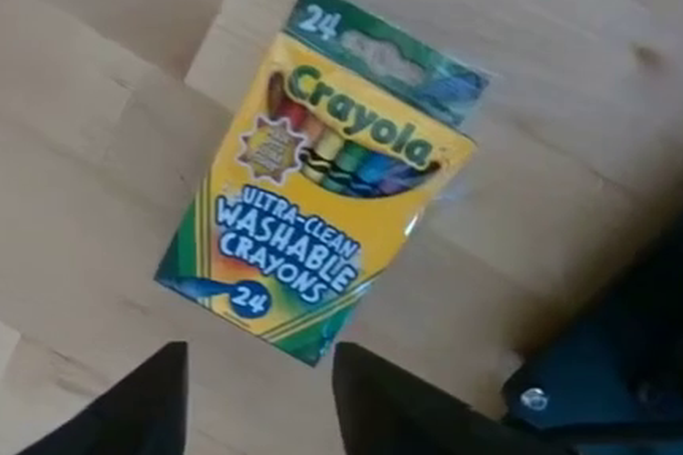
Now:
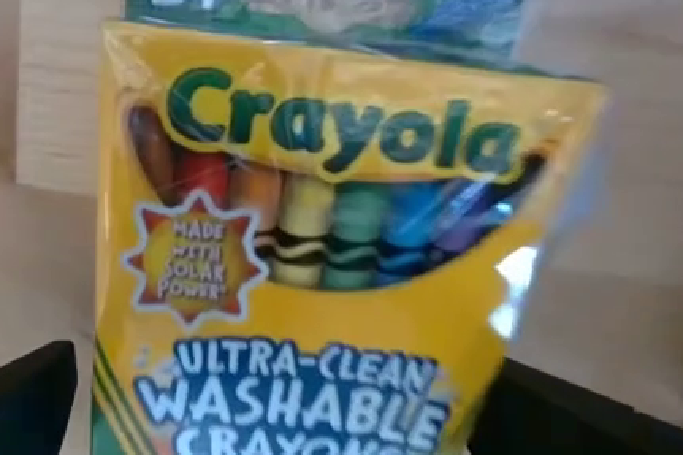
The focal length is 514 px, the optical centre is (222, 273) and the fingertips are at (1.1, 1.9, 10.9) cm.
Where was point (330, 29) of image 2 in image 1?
[379, 73]
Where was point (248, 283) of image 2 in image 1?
[289, 169]
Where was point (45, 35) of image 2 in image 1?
[233, 15]
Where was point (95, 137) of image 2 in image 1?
[252, 77]
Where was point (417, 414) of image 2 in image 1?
[341, 270]
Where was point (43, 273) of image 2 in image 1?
[179, 139]
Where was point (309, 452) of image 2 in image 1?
[282, 270]
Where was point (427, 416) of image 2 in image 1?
[345, 272]
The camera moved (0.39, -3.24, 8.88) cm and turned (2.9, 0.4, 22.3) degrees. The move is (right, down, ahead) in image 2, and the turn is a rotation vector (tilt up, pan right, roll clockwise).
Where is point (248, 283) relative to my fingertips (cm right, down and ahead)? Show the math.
Match in image 1: (289, 169)
Lens distortion: small
With the camera's turn undone = (289, 169) rotated by (-2.9, -0.4, -22.3) degrees = (246, 179)
Shift in y = 179 - 283 = -104 px
Pixels from centre = 179 - 273 = -94 px
Depth = (focal length * move down - pixels from centre * move ahead) / shift = (514 * (-3.24) - (-94) * 8.88) / (-104) = (-1665.36 - (-834.72)) / (-104) = -830.64 / (-104) = 8.0 cm
Right of the camera = (x - centre x) * depth / focal length = (248 - 222) * 8.0 / 514 = 0.4 cm
Down from the camera = (y - centre y) * depth / focal length = (283 - 273) * 8.0 / 514 = 0.2 cm
From the fingertips = (right, down, depth) - fingertips = (0.4, 0.2, 8.0) - (1.1, 1.9, 10.9) = (-0.7, -1.7, -2.9) cm
Between the fingers? no
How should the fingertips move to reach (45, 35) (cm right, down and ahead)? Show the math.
Match in image 1: (233, 15)
Lens distortion: small
With the camera's turn undone = (233, 15) rotated by (-2.9, -0.4, -22.3) degrees = (138, 61)
Shift in x = 138 - 45 = 93 px
Pixels from centre = 138 - 222 = -84 px
Depth = (focal length * move right - pixels from centre * move ahead) / shift = (514 * 0.39 - (-84) * 8.88) / 93 = (200.46 - (-745.92)) / 93 = 946.38 / 93 = 10.2 cm
Right of the camera = (x - centre x) * depth / focal length = (45 - 222) * 10.2 / 514 = -3.5 cm
Down from the camera = (y - centre y) * depth / focal length = (35 - 273) * 10.2 / 514 = -4.7 cm
From the fingertips = (right, down, depth) - fingertips = (-3.5, -4.7, 10.2) - (1.1, 1.9, 10.9) = (-4.6, -6.6, -0.7) cm
Between the fingers? no
